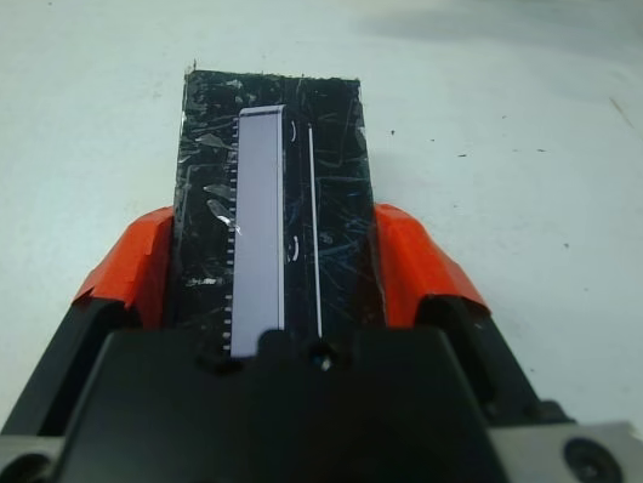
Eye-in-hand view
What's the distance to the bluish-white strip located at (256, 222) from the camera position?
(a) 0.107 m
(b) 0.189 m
a
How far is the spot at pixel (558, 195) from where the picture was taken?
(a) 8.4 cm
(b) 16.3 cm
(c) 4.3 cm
b
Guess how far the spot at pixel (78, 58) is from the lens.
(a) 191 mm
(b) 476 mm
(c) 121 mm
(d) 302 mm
a
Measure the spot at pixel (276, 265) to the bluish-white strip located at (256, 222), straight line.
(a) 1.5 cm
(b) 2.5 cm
a
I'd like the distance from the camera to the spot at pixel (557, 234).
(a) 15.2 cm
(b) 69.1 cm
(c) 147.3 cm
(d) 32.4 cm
a
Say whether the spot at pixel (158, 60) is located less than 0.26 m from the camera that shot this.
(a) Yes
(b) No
a
